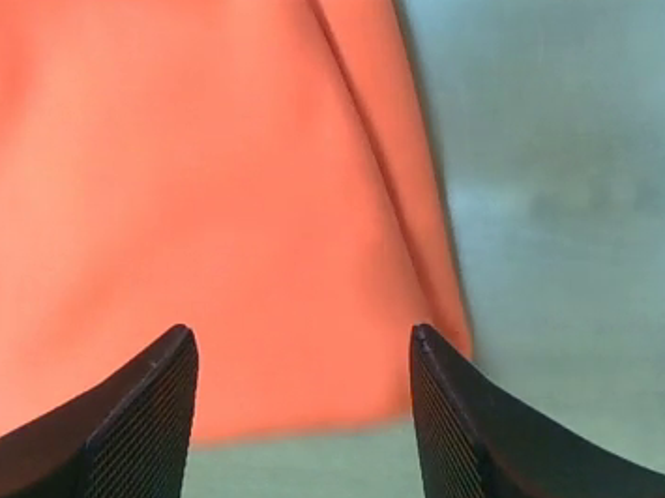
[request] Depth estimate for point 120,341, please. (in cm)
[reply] It's about 26.0 cm away.
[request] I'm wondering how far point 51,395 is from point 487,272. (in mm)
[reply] My estimate is 175 mm.
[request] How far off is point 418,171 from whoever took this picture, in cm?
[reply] About 20.5 cm.
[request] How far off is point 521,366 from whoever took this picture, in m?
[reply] Roughly 0.219 m from the viewpoint.
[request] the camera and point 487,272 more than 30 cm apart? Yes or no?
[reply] No
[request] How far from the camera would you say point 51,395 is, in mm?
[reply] Roughly 281 mm from the viewpoint.
